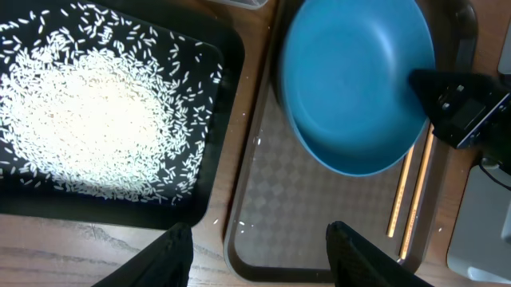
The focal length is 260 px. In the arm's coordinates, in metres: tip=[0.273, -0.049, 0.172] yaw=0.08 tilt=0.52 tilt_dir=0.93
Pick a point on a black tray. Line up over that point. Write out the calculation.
Black tray: at (49, 203)
Going straight down, the gripper lands at: (194, 164)
Gap right in the image ≈ -0.119 m
Gap up in the image ≈ -0.026 m
Image right, in the arm's axes = (cos(yaw), sin(yaw)) = (cos(0.08), sin(0.08)) = (0.997, 0.080)
Image up, in the arm's axes = (-sin(yaw), cos(yaw)) = (-0.080, 0.997)
Move = gap right * image right + gap up * image up = -0.119 * (0.997, 0.080) + (-0.026) * (-0.080, 0.997) = (-0.117, -0.035) m
Target = tip + move = (0.273, -0.049) + (-0.117, -0.035) = (0.156, -0.084) m
Distance to move = sqrt((-0.117)^2 + (-0.035)^2) = 0.122 m
Already lined up (within 0.02 m)? 0.122 >= 0.02, so no
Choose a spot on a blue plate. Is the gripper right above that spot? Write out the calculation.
Blue plate: at (359, 43)
Going straight down, the gripper lands at: (194, 164)
Gap right in the image ≈ 0.191 m
Gap up in the image ≈ 0.137 m
Image right, in the arm's axes = (cos(yaw), sin(yaw)) = (cos(0.08), sin(0.08)) = (0.997, 0.080)
Image up, in the arm's axes = (-sin(yaw), cos(yaw)) = (-0.080, 0.997)
Move = gap right * image right + gap up * image up = 0.191 * (0.997, 0.080) + 0.137 * (-0.080, 0.997) = (0.179, 0.152) m
Target = tip + move = (0.273, -0.049) + (0.179, 0.152) = (0.452, 0.103) m
Distance to move = sqrt(0.179^2 + 0.152^2) = 0.235 m
Lined up (within 0.02 m)? 0.235 >= 0.02, so no
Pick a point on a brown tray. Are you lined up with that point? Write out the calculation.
Brown tray: at (295, 196)
Going straight down, the gripper lands at: (194, 164)
Gap right in the image ≈ 0.116 m
Gap up in the image ≈ -0.043 m
Image right, in the arm's axes = (cos(yaw), sin(yaw)) = (cos(0.08), sin(0.08)) = (0.997, 0.080)
Image up, in the arm's axes = (-sin(yaw), cos(yaw)) = (-0.080, 0.997)
Move = gap right * image right + gap up * image up = 0.116 * (0.997, 0.080) + (-0.043) * (-0.080, 0.997) = (0.119, -0.034) m
Target = tip + move = (0.273, -0.049) + (0.119, -0.034) = (0.392, -0.083) m
Distance to move = sqrt(0.119^2 + (-0.034)^2) = 0.124 m
Lined up (within 0.02 m)? 0.124 >= 0.02, so no
